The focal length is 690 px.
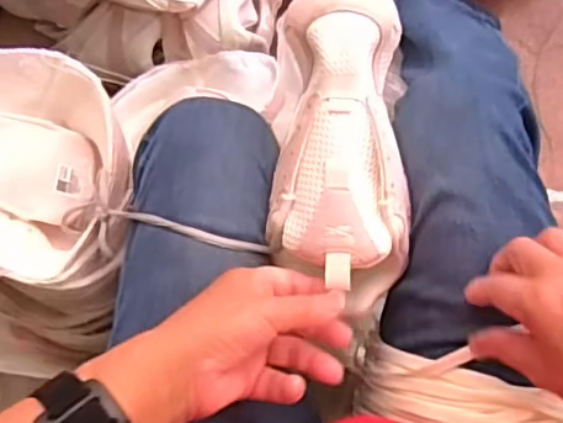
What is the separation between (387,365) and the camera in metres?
0.47

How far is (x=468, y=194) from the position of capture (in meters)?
0.45

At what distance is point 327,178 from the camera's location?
434 millimetres

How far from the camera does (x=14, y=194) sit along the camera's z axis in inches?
21.84

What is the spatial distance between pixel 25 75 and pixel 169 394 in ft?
1.02

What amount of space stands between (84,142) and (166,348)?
0.27 m

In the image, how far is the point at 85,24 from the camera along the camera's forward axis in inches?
31.05

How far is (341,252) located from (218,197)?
91mm

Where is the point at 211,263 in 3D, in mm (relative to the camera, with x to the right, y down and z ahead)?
(-44, 33, 452)

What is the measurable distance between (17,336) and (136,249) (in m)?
0.23

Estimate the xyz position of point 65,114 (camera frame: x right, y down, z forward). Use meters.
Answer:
(-0.181, -0.083, 0.591)

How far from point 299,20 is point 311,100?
54 millimetres

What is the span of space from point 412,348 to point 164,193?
0.648ft

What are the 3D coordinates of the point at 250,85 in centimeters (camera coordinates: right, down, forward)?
(-3.0, -12.7, 68.7)

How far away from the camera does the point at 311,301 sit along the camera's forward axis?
41.5 cm

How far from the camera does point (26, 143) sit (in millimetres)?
560

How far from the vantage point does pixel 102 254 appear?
0.51 metres

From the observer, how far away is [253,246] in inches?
18.37
